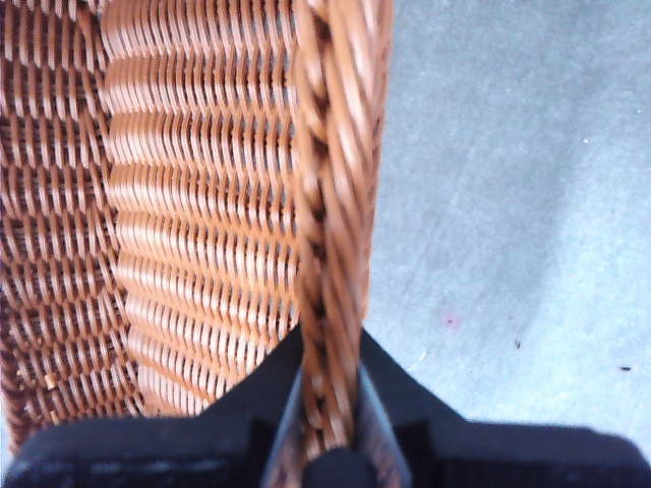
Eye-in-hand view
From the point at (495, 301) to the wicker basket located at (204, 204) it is 166 mm.
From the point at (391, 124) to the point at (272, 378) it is 192 mm.
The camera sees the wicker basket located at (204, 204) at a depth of 199 mm.
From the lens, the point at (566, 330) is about 251 mm away.
